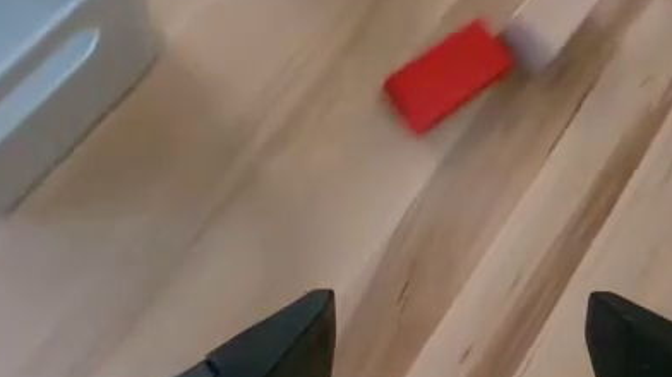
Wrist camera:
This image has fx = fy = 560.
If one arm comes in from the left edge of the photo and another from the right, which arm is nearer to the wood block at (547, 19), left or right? right
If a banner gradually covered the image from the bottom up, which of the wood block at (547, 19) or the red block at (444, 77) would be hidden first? the red block
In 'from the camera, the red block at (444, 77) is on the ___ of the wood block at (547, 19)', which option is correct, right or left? left
